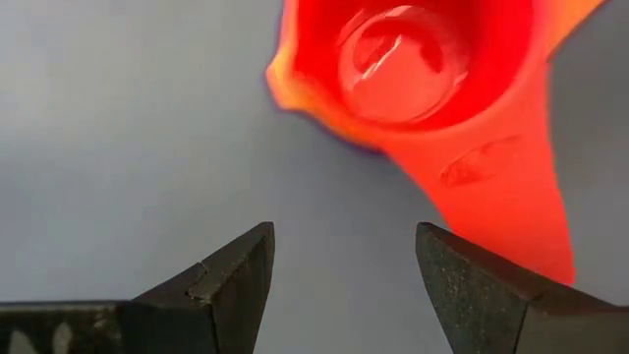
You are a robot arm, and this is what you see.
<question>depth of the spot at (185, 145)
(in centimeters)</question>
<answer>Roughly 16.1 cm</answer>
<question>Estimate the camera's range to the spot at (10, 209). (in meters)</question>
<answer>Roughly 0.176 m</answer>
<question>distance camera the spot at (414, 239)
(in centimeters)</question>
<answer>Roughly 14.6 cm</answer>
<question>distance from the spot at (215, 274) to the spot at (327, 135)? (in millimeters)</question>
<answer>Roughly 96 mm</answer>
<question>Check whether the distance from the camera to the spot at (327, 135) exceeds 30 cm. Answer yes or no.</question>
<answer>No</answer>
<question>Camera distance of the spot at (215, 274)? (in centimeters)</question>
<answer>Roughly 6.8 cm</answer>
